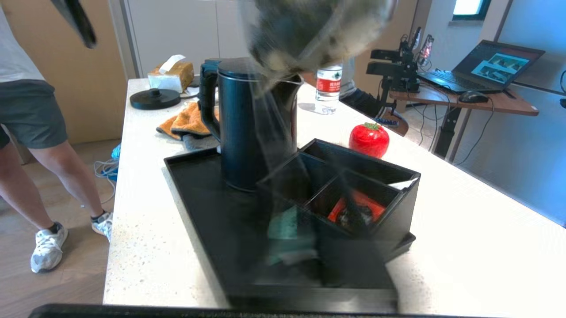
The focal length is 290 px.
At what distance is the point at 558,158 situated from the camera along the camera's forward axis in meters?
1.174

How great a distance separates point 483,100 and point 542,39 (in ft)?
1.700

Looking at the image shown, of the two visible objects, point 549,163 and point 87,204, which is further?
point 87,204

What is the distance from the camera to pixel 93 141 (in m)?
2.394

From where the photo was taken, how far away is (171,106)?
0.814 m

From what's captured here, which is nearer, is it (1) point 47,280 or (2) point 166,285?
(2) point 166,285

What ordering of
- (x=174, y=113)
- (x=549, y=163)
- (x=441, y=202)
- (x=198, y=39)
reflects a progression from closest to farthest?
1. (x=441, y=202)
2. (x=174, y=113)
3. (x=549, y=163)
4. (x=198, y=39)

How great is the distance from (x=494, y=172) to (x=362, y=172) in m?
1.428

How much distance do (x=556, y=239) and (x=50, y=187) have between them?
8.395ft

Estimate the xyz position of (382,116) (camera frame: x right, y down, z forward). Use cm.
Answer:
(44.8, -19.2, 128.3)

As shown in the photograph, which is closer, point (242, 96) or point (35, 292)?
point (242, 96)

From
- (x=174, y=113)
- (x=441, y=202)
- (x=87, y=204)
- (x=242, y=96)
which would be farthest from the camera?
(x=87, y=204)

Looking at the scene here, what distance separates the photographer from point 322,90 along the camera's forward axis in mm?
739

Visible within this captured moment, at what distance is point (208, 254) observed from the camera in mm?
335

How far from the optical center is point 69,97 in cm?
217.5

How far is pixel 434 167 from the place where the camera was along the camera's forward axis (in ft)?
1.759

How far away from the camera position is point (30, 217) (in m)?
1.372

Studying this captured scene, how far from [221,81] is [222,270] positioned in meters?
0.249

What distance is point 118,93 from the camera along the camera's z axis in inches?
89.72

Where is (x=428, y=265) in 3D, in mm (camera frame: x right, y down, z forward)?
(176, 129, 340)

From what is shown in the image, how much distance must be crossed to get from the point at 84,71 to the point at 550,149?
2.867m

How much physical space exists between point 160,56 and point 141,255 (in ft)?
6.168

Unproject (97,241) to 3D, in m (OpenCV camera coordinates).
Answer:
(-0.996, 0.447, 1.510)
